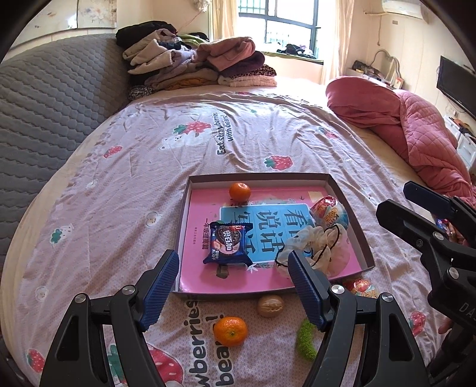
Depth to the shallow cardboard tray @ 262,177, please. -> The depth is 36.1 centimetres.
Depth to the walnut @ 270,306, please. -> The depth is 19.4 centimetres.
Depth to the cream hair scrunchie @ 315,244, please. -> The depth is 24.0 centimetres.
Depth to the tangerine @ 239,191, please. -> The depth is 32.4 centimetres.
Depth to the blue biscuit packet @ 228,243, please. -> The depth is 25.5 centimetres.
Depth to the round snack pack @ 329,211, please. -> The depth is 26.4 centimetres.
